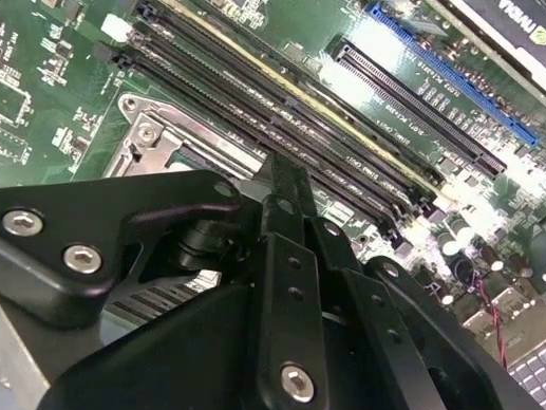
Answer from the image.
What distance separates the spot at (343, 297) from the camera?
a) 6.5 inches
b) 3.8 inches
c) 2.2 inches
b)
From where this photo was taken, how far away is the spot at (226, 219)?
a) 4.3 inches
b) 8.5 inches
a)
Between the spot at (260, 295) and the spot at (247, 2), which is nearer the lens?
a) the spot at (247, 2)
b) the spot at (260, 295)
b)
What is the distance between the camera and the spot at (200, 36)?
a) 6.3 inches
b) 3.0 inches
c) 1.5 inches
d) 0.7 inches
a)
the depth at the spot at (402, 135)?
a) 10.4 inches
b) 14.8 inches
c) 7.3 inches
c)
